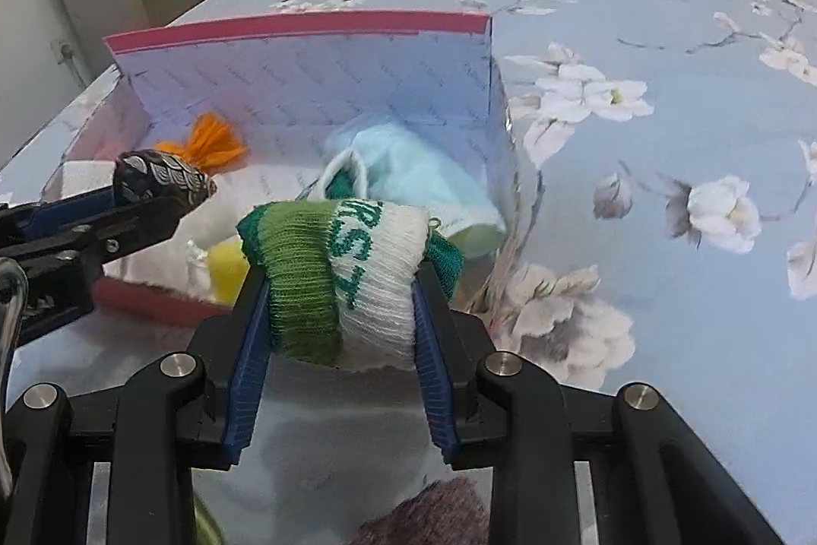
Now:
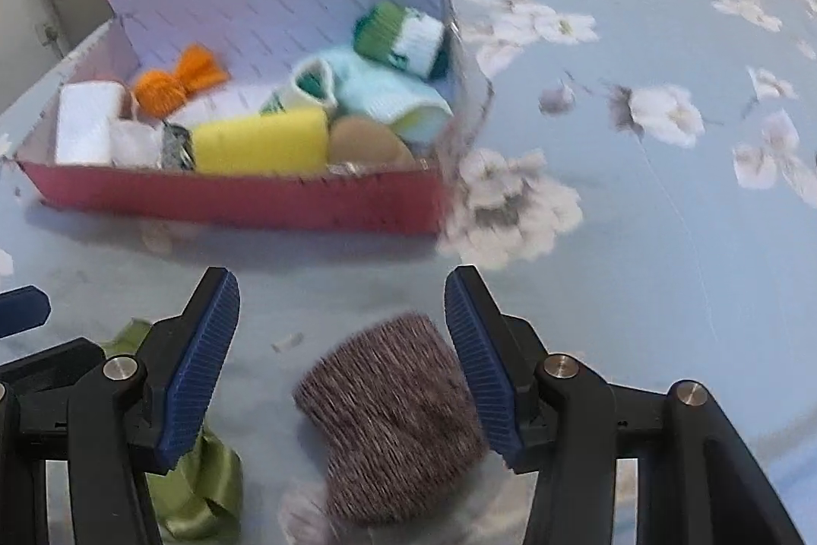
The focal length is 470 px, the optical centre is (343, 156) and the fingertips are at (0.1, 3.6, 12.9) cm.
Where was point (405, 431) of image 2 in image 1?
out of view
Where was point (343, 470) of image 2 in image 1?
out of view
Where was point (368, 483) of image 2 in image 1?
out of view
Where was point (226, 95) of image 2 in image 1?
[245, 173]
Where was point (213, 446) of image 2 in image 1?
out of view
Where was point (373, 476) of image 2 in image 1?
out of view
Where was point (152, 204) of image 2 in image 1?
[166, 316]
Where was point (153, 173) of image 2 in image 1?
[166, 294]
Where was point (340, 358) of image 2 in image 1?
[379, 537]
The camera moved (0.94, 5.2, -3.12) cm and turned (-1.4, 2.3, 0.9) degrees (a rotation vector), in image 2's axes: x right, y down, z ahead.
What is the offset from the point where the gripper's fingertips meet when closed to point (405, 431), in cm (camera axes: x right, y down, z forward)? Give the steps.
Match in image 1: out of view, so can't triangulate
Depth ~ 13.2 cm
Right of the camera ~ 2.0 cm
Down from the camera ~ 8.9 cm
Offset = (right, down, depth) - fingertips = (2.0, 8.9, 13.2) - (0.1, 3.6, 12.9) = (1.9, 5.3, 0.3) cm
Is that point where the fingertips would close? no
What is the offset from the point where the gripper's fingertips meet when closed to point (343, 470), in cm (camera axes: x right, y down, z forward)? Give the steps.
Match in image 1: out of view, so can't triangulate
Depth ~ 12.7 cm
Right of the camera ~ 0.0 cm
Down from the camera ~ 10.1 cm
Offset = (right, down, depth) - fingertips = (0.0, 10.1, 12.7) - (0.1, 3.6, 12.9) = (-0.1, 6.5, -0.2) cm
Is that point where the fingertips would close? no
